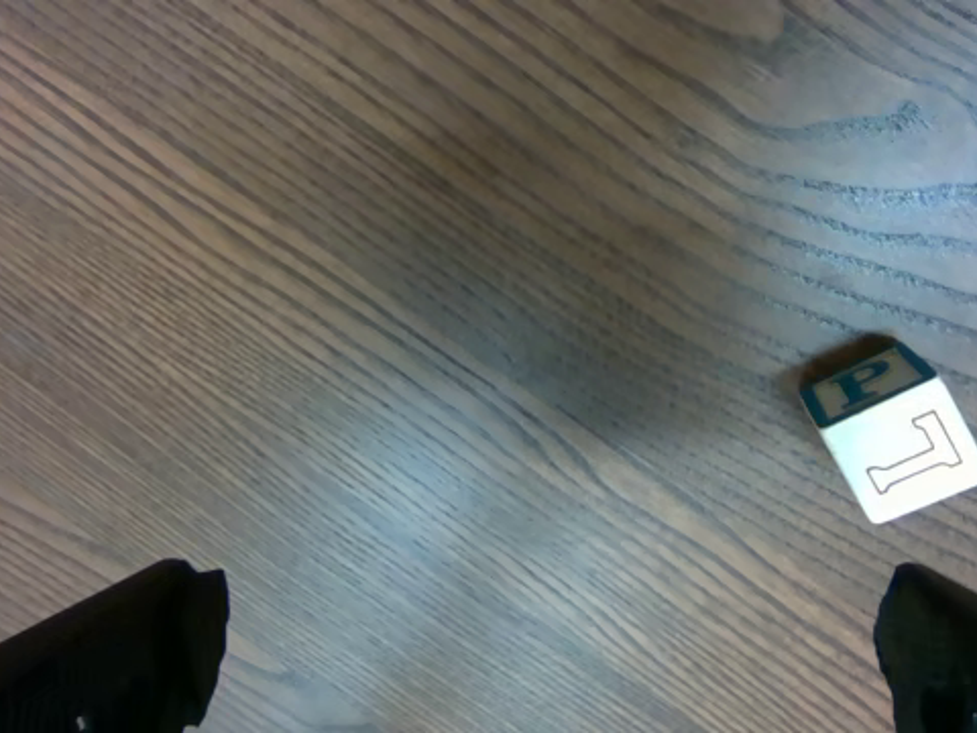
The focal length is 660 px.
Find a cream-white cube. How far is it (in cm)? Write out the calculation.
Location: (882, 410)
Edge pixels: (858, 364), (931, 502)
Apparent size = sqrt((931 - 858)**2 + (502 - 364)**2) = 156 px
True size ~ 3.8 cm
Distance from the camera = focal length * true size / apparent size = 660 * 3.8 / 156 = 16.1 cm
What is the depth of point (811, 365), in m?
0.186
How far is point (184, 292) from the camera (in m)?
0.219
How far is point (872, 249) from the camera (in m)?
0.174
